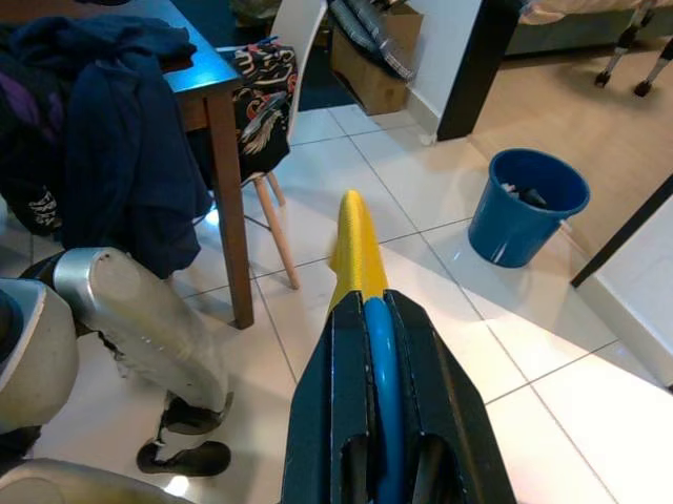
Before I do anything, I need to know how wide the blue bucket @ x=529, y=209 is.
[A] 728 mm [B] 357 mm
B
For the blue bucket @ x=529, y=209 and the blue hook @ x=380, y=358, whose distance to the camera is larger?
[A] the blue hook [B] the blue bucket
B
